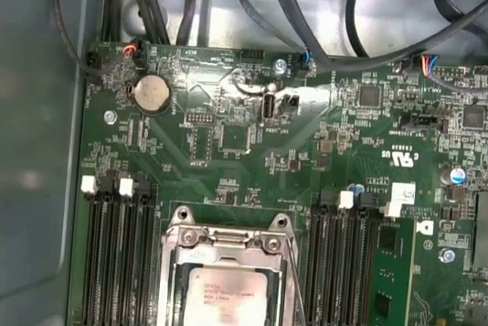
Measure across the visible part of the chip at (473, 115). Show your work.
Physical span ≈ 1.3 cm
Edges: (473, 104), (473, 128)
Span in the image = 128 - 104 = 24 px
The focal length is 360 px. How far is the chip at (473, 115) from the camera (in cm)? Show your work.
Distance from the camera = focal length · physical span / span in the image = 360 · 1.3 / 24 = 19.5 cm
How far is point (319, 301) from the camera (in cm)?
20.1
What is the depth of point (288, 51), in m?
0.22
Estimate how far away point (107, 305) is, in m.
0.20
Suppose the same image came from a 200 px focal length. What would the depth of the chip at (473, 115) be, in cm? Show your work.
Distance from the camera = focal length · physical span / span in the image = 200 · 1.3 / 24 = 10.8 cm
